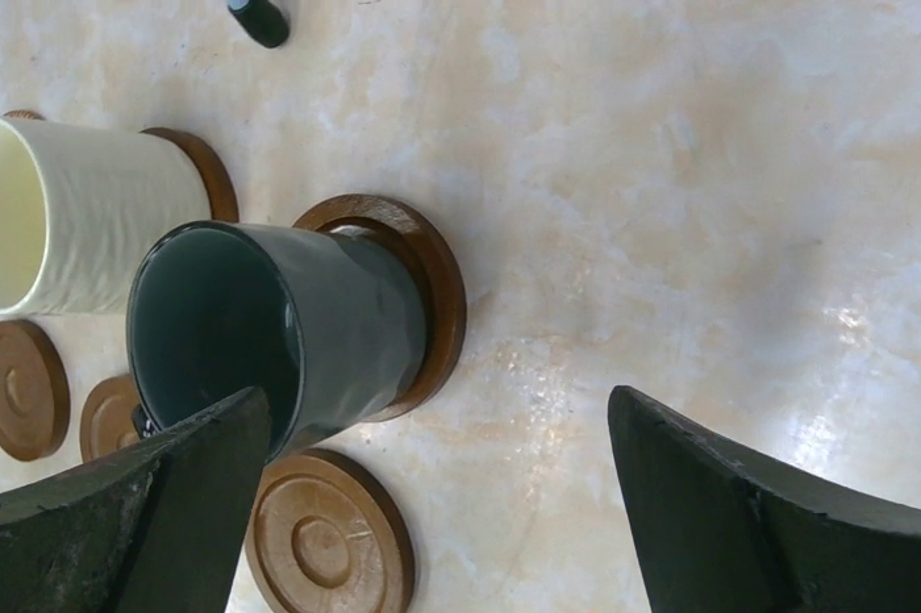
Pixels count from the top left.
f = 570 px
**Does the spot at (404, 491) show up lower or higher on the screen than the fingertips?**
Lower.

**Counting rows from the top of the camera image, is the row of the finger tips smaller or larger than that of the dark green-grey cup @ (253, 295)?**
Larger.

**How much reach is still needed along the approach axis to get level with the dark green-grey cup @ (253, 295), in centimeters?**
Approximately 9.0 centimetres.

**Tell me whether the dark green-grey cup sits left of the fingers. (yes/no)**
Yes.

